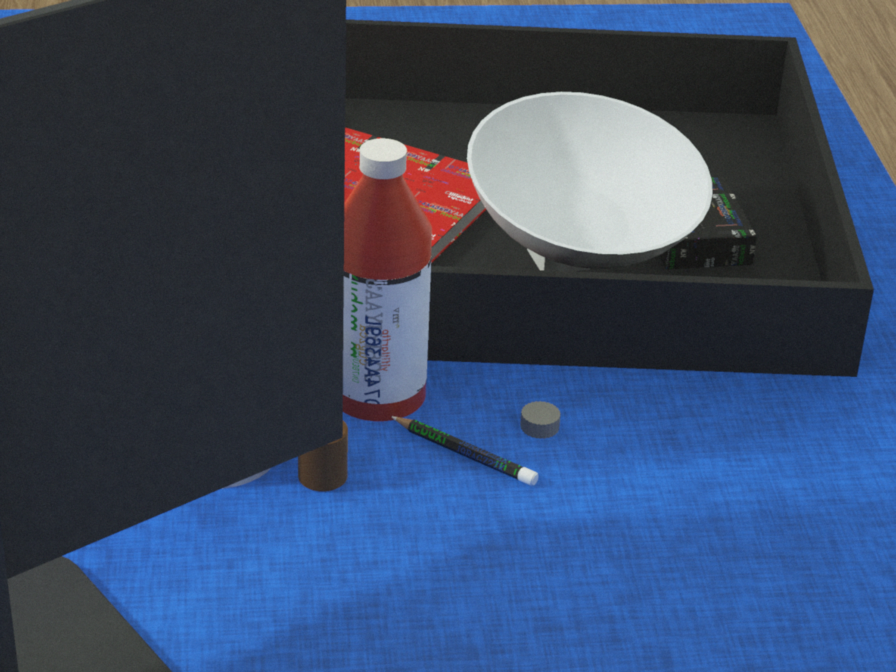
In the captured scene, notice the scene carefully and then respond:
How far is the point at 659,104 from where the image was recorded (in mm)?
1702

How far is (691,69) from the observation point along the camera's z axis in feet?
5.518

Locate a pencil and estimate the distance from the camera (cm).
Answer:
(469, 450), 128.4 cm

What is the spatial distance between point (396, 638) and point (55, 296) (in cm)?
30.7

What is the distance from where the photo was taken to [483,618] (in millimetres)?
1162

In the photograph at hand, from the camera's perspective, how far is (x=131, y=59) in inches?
37.16

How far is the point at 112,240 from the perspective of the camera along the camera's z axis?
3.250 ft

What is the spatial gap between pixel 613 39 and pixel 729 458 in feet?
1.644

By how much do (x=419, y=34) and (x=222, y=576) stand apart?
641mm

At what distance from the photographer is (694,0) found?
3.831 m

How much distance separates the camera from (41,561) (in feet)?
3.501

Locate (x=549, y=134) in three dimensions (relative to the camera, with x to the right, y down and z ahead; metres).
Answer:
(0.078, -0.155, 1.491)

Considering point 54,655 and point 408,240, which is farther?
point 408,240

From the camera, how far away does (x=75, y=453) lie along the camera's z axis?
104.5 centimetres

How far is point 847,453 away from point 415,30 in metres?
0.576

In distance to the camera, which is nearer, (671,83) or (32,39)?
(32,39)

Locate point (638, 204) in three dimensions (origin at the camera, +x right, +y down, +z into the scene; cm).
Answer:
(14.6, -10.1, 147.7)

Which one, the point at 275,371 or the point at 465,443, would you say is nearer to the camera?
the point at 275,371

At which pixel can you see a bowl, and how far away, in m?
(588, 178), 1.493 m
